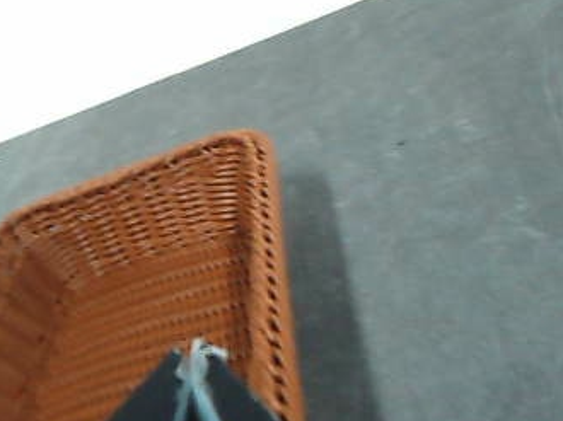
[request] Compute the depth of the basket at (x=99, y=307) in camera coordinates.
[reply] 0.468 metres
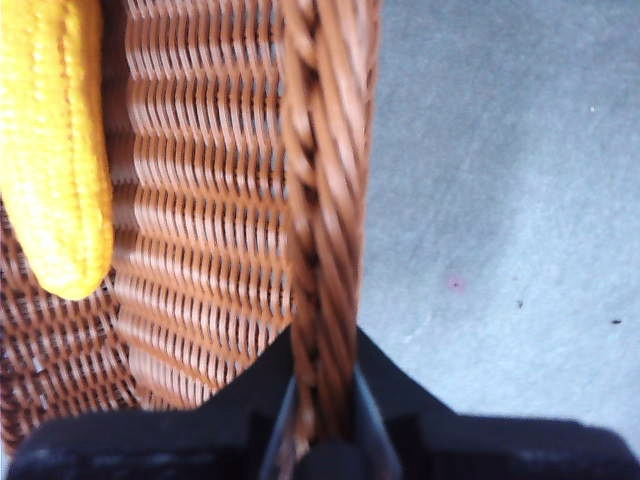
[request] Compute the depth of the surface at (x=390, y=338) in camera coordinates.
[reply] 0.286 metres
